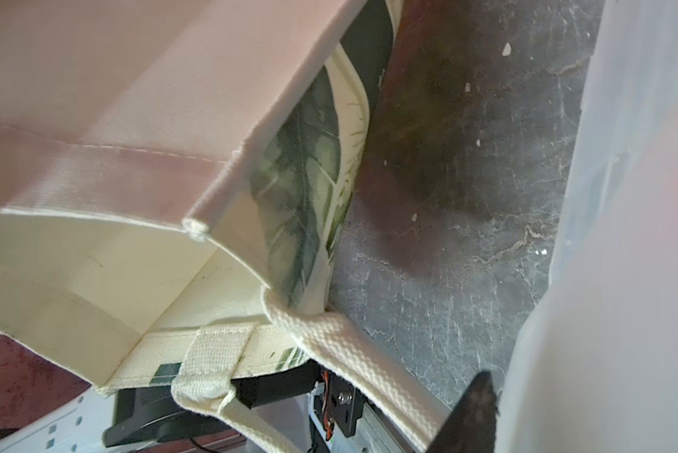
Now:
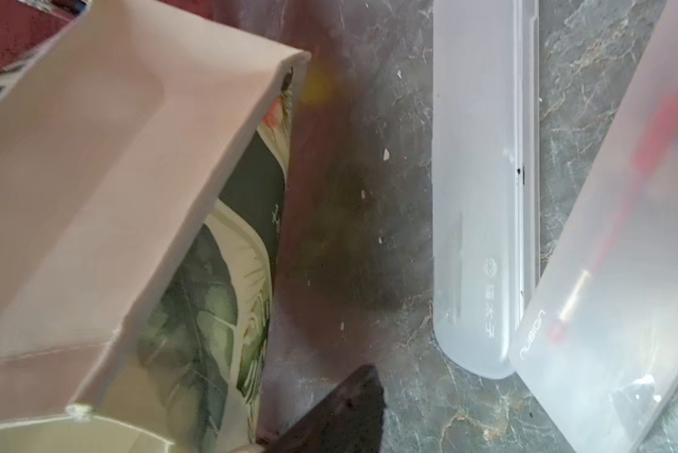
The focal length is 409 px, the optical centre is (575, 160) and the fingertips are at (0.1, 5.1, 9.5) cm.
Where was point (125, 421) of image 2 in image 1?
[233, 251]
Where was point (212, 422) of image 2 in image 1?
[302, 276]
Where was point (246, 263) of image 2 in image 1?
[353, 121]
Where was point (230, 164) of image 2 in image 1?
[355, 9]
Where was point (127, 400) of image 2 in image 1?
[237, 230]
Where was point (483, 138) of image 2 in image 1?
[665, 58]
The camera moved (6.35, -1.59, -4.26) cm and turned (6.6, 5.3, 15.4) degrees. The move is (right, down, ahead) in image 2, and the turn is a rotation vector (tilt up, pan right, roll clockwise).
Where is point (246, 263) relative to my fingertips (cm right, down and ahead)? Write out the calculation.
Same point in image 1: (353, 121)
Lens distortion: small
With the camera's turn undone = (353, 121) rotated by (-6.6, -5.3, -15.4) degrees = (304, 236)
Shift in x = 304 - 246 = 58 px
Pixels from centre = 304 - 575 = -271 px
Depth = (focal length * move right - pixels from centre * move ahead) / shift = (409 * 6.35 - (-271) * (-4.26)) / 58 = (2597.15 - 1154.46) / 58 = 1442.69 / 58 = 24.9 cm
Right of the camera ~ -20.1 cm
Down from the camera ~ 5.9 cm
Offset = (right, down, depth) - fingertips = (-20.1, 5.9, 24.9) - (0.1, 5.1, 9.5) = (-20.2, 0.8, 15.4) cm
Between the fingers? no
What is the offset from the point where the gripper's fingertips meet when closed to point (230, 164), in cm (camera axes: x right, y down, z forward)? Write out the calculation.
Same point in image 1: (355, 9)
Lens distortion: small
With the camera's turn undone = (355, 9) rotated by (-6.6, -5.3, -15.4) degrees = (283, 123)
Shift in x = 283 - 230 = 53 px
Pixels from centre = 283 - 575 = -292 px
Depth = (focal length * move right - pixels from centre * move ahead) / shift = (409 * 6.35 - (-292) * (-4.26)) / 53 = (2597.15 - 1243.92) / 53 = 1353.23 / 53 = 25.5 cm
Right of the camera = (x - centre x) * depth / focal length = (230 - 575) * 25.5 / 409 = -21.5 cm
Down from the camera = (y - centre y) * depth / focal length = (164 - 160) * 25.5 / 409 = 0.2 cm
Offset = (right, down, depth) - fingertips = (-21.5, 0.2, 25.5) - (0.1, 5.1, 9.5) = (-21.6, -4.9, 16.0) cm
Between the fingers? no
